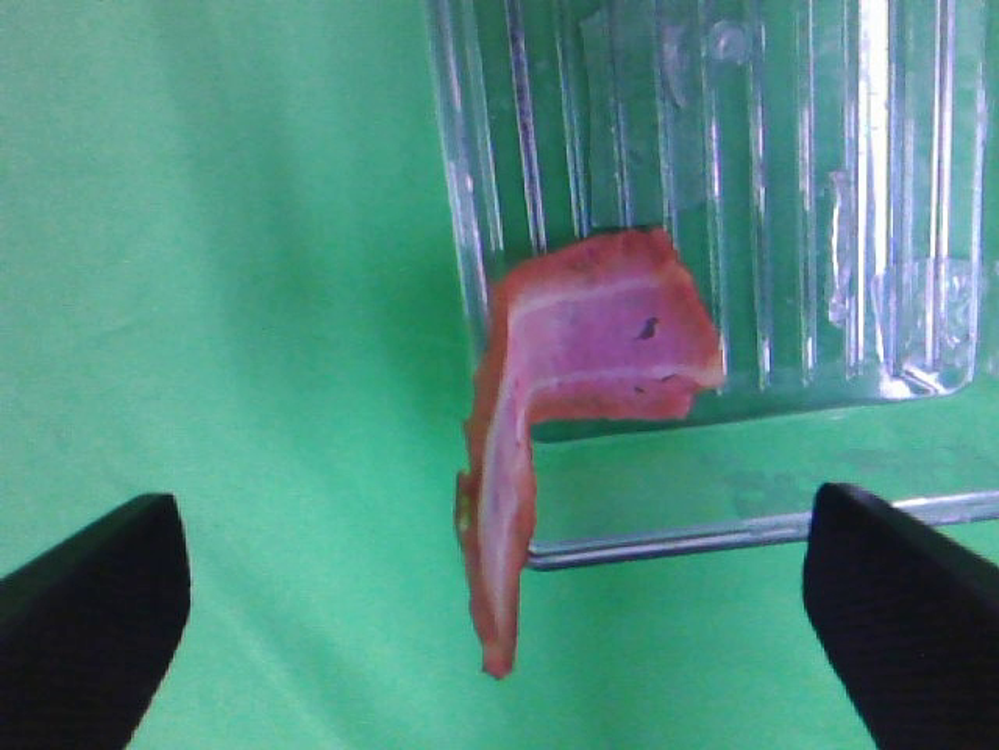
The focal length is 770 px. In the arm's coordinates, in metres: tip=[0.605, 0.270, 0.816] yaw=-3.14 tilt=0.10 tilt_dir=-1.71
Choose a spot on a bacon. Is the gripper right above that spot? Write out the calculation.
Bacon: at (578, 392)
Going straight down, the gripper lands at: (496, 543)
Gap right in the image ~ 0.023 m
Gap up in the image ~ -0.003 m
Image right, in the arm's axes = (cos(yaw), sin(yaw)) = (cos(-3.14), sin(-3.14)) = (-1.000, -0.002)
Image up, in the arm's axes = (-sin(yaw), cos(yaw)) = (0.002, -1.000)
Move = gap right * image right + gap up * image up = 0.023 * (-1.000, -0.002) + (-0.003) * (0.002, -1.000) = (-0.023, 0.003) m
Goal = tip + move = (0.605, 0.270) + (-0.023, 0.003) = (0.582, 0.273) m
Distance to move = sqrt((-0.023)**2 + 0.003**2) = 0.023 m
Lined up (within 0.02 m)? 0.023 >= 0.02, so no
